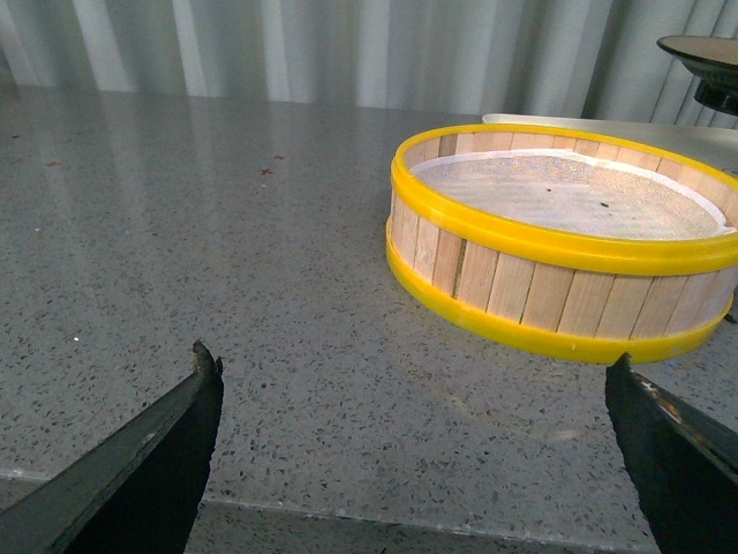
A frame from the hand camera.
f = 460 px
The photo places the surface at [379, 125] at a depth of 65.2 centimeters.
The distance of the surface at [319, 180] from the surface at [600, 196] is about 24.5 centimeters.
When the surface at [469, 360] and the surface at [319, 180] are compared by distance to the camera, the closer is the surface at [469, 360].
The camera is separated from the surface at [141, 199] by 38.5 centimeters.
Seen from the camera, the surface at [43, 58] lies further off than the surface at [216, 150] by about 23.7 centimeters.
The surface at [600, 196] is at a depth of 35.8 centimeters.
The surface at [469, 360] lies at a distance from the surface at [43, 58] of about 88.2 centimeters.
